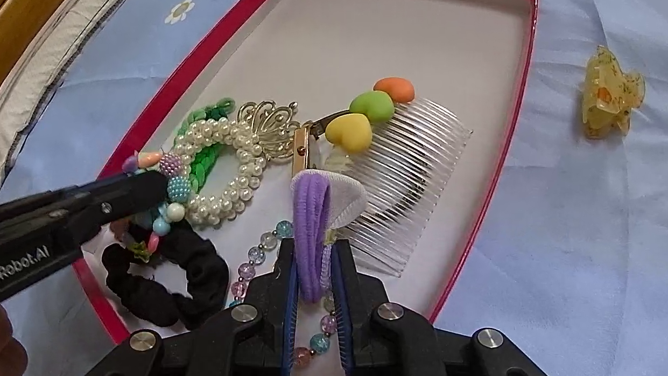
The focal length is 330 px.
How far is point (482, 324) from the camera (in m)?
0.105
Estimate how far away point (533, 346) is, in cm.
9.1
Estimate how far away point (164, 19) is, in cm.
36.0
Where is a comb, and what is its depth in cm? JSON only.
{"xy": [408, 164], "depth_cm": 14.0}
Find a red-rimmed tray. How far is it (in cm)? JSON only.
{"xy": [322, 27], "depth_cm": 22.5}
